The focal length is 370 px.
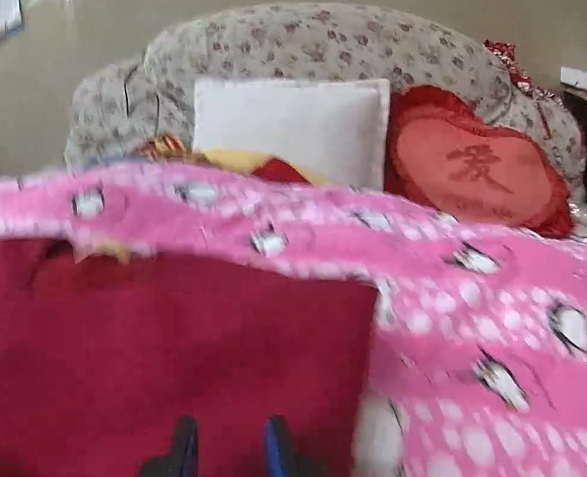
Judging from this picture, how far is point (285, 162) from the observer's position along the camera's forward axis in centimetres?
64.0

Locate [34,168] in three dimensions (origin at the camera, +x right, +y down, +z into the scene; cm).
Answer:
(-102.7, -35.6, 126.9)

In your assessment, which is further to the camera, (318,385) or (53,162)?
(53,162)

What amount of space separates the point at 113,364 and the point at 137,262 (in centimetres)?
11.1

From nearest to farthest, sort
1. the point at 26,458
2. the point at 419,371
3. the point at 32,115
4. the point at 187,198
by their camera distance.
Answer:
1. the point at 26,458
2. the point at 419,371
3. the point at 187,198
4. the point at 32,115

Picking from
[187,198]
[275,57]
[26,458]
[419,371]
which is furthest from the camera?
[275,57]

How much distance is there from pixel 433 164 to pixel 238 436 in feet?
2.21

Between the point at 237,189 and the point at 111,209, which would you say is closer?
the point at 111,209

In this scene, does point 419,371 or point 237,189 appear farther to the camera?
point 237,189

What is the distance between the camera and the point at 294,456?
8.5cm

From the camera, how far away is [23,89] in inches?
43.75

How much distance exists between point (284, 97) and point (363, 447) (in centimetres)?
70.3

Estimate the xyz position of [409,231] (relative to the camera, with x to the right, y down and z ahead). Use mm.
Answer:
(117, -11, 369)

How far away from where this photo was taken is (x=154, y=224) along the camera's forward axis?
351mm

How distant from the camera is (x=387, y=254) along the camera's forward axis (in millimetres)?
320

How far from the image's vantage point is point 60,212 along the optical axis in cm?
32.8

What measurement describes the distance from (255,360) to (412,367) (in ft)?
0.33

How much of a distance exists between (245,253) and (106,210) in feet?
0.50

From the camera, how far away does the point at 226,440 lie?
0.13 meters

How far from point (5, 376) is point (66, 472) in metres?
0.08

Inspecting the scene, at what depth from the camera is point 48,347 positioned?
0.17 metres

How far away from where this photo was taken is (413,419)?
15.4 centimetres

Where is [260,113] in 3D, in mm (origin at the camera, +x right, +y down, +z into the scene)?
(-56, -253, 724)
